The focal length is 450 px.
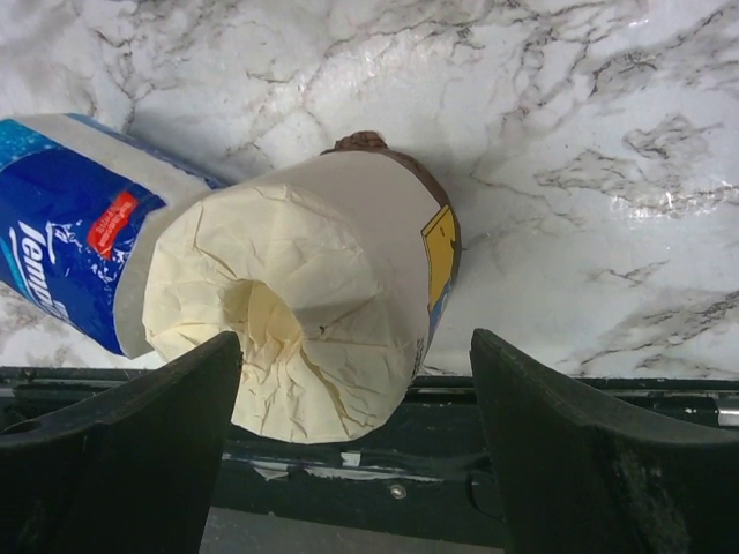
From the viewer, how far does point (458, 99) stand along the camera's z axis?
0.222 meters

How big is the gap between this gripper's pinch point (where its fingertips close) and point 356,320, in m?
0.007

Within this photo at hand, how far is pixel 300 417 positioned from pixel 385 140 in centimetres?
14.8

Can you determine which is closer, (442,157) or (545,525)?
(545,525)

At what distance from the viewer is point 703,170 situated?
0.649 ft

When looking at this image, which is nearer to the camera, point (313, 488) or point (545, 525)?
point (545, 525)

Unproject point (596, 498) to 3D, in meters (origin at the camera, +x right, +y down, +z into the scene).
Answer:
(0.032, 0.031, 0.064)

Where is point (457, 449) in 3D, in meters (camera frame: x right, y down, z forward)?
(0.057, 0.114, 0.301)

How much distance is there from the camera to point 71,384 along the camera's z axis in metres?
0.442

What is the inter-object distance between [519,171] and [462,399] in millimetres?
146

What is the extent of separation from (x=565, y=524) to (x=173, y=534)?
0.261 ft

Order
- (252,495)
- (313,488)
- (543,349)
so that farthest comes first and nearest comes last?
(252,495)
(313,488)
(543,349)

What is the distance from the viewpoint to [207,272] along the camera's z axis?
0.166 m

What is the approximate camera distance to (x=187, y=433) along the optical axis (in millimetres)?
104

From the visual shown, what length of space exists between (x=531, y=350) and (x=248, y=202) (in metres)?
0.184

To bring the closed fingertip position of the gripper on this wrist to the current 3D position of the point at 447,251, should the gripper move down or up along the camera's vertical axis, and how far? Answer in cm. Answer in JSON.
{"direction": "up", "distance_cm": 3.3}

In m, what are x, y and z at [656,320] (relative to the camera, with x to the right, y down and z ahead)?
(0.144, 0.021, 0.228)

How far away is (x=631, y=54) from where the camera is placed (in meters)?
0.191

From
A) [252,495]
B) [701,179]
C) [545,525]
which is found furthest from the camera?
[252,495]

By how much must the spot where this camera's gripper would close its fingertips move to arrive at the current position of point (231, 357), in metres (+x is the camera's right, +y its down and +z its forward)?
(-0.036, 0.004, -0.013)

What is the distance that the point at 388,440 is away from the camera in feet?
1.044

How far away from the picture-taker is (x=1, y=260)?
228mm

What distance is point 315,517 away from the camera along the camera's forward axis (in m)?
0.379

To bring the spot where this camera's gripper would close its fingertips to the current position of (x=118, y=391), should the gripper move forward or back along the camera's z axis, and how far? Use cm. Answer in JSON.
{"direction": "back", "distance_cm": 5.5}

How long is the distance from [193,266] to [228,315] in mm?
24

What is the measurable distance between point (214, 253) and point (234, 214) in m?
0.019

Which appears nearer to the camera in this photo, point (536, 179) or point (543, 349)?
point (536, 179)
